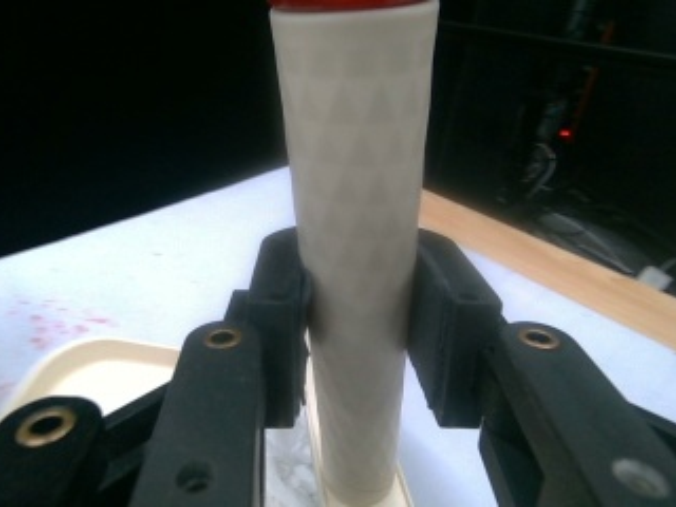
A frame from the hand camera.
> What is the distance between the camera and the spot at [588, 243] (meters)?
around 1.697 meters
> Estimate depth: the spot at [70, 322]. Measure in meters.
around 0.301 meters
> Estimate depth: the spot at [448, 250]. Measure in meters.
around 0.093 meters
